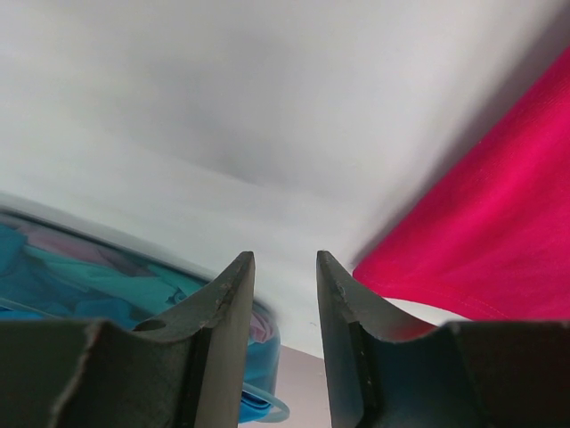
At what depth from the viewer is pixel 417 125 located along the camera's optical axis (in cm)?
12.7

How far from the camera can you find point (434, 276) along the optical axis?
0.193 metres

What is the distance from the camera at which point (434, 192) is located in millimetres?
146

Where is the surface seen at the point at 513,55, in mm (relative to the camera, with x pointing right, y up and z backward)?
(66, 47, -100)

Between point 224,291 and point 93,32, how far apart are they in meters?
0.111

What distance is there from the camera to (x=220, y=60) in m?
0.126

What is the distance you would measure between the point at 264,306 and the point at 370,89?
0.244 m

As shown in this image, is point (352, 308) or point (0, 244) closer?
point (352, 308)

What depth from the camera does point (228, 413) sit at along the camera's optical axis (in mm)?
96

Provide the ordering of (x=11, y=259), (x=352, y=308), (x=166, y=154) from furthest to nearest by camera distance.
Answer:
(x=11, y=259) → (x=166, y=154) → (x=352, y=308)

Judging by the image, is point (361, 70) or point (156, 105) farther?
point (156, 105)

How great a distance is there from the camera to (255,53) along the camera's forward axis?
0.395 feet

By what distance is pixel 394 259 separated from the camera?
7.37 inches

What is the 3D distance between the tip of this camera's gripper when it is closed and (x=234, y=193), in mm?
59

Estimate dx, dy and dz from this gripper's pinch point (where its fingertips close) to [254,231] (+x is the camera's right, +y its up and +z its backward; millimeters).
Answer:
(-19, 9, -69)

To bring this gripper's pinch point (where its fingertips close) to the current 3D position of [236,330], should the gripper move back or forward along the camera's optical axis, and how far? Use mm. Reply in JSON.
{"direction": "back", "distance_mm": 41}

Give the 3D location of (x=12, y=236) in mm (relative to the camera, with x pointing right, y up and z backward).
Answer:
(-222, -16, -278)

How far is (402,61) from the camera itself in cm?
11.0

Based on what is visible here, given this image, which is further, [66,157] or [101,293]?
[101,293]

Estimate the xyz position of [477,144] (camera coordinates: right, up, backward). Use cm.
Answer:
(6.6, 2.5, -12.1)

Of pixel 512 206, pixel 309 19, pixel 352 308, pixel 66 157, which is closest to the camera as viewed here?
pixel 352 308

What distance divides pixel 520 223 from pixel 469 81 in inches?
2.70

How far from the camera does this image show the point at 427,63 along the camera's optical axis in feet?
0.355

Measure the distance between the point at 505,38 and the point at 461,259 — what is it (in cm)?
10.8

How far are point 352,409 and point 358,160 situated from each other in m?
0.098

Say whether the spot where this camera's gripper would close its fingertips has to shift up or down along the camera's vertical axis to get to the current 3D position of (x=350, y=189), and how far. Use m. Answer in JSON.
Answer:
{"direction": "up", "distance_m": 0.031}

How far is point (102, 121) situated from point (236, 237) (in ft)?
0.337
